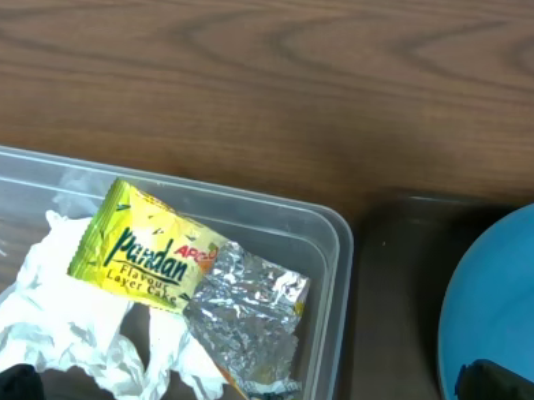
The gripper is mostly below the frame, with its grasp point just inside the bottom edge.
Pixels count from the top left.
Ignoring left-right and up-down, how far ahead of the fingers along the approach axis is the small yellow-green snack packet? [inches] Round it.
It's 5 inches.
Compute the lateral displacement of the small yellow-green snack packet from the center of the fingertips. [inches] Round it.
2 inches to the left, more or less.
